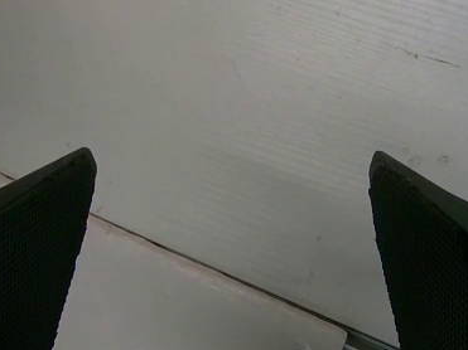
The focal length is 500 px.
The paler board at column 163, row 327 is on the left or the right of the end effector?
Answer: left
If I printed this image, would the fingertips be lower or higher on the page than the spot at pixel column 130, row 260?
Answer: higher
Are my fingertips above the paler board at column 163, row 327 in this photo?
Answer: yes
